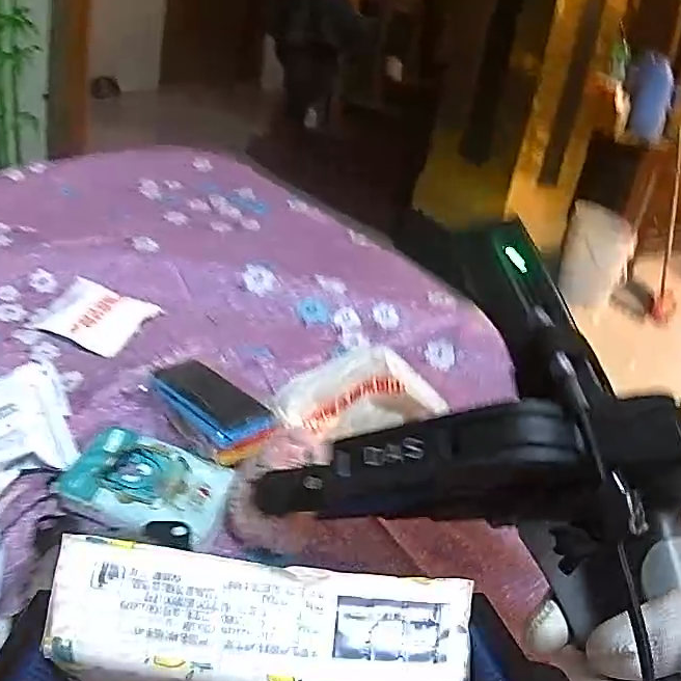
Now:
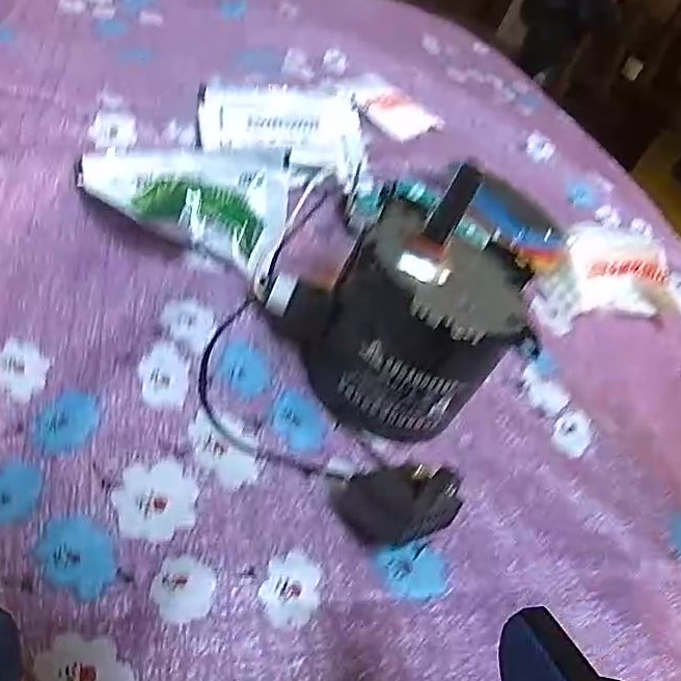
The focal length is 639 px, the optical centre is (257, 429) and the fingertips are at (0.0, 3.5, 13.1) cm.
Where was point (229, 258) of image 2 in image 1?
out of view
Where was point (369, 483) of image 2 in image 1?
out of view
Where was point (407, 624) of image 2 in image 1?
out of view
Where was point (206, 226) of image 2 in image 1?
out of view
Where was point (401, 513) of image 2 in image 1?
out of view
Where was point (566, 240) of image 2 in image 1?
[275, 410]
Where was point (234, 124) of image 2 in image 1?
out of view
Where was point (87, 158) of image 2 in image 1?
out of view
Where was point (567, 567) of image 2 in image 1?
out of view
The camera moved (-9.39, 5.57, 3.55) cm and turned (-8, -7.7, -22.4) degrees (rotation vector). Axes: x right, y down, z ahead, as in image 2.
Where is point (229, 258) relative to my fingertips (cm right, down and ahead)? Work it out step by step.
Match in image 1: out of view, so can't triangulate
Depth ≈ 23.0 cm
Right of the camera = (x - centre x) · depth / focal length = (229 - 257) · 23.0 / 639 = -1.0 cm
Down from the camera = (y - centre y) · depth / focal length = (258 - 429) · 23.0 / 639 = -6.2 cm
Offset = (right, down, depth) - fingertips = (-1.0, -6.2, 23.0) - (0.0, 3.5, 13.1) = (-1.0, -9.7, 9.9) cm
Would the fingertips close on that exact spot? no
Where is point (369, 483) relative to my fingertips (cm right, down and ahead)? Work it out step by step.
Match in image 1: out of view, so can't triangulate
Depth ≈ 17.5 cm
Right of the camera = (x - centre x) · depth / focal length = (369 - 257) · 17.5 / 639 = 3.1 cm
Down from the camera = (y - centre y) · depth / focal length = (483 - 429) · 17.5 / 639 = 1.5 cm
Offset = (right, down, depth) - fingertips = (3.1, 1.5, 17.5) - (0.0, 3.5, 13.1) = (3.1, -2.0, 4.4) cm
Would the fingertips close on that exact spot? no
